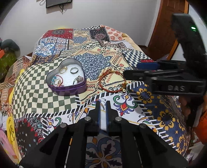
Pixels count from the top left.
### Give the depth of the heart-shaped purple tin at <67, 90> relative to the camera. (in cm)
About 15.9 centimeters from the camera.

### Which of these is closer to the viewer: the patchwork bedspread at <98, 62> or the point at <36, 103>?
The point at <36, 103> sits closer.

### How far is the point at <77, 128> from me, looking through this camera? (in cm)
The camera is 6.5 centimeters from the point at <77, 128>.

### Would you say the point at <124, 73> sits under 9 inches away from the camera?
yes

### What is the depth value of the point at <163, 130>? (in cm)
Its depth is about 8.9 centimeters.

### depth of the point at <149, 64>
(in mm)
153 millimeters.

